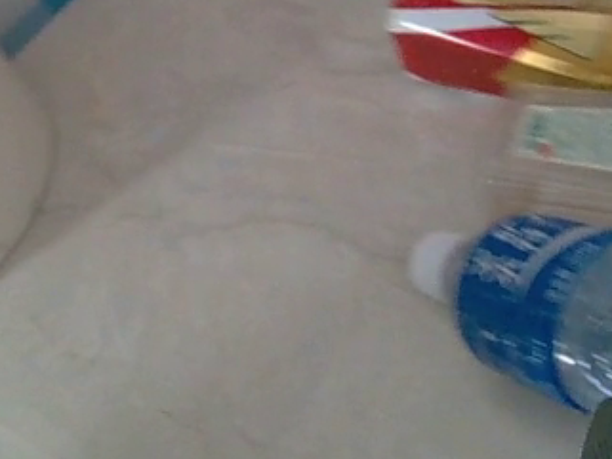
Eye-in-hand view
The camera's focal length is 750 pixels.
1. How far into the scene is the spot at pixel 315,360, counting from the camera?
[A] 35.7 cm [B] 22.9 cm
A
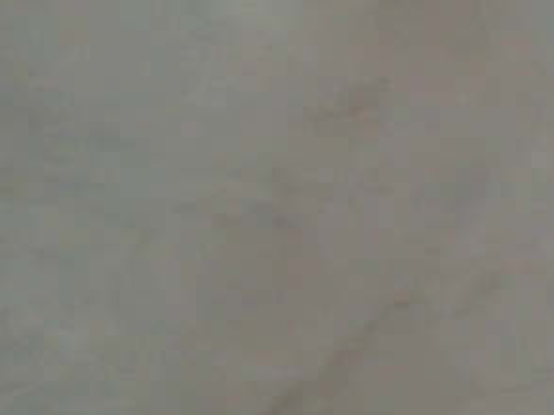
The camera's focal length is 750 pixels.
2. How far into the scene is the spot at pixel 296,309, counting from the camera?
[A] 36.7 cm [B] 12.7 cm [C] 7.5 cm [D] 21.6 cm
A
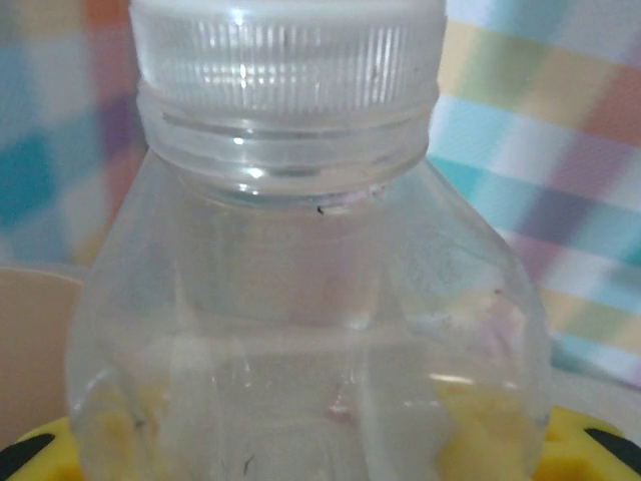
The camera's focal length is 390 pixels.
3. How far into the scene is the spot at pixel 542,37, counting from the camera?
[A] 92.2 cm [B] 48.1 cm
B
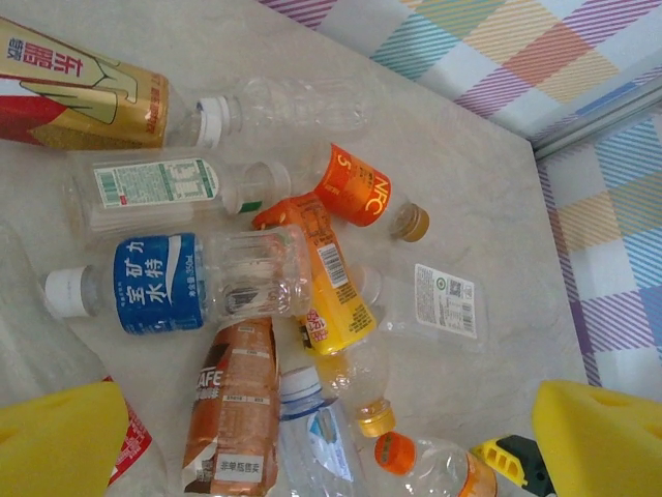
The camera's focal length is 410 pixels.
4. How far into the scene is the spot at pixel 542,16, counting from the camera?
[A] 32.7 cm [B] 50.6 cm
B
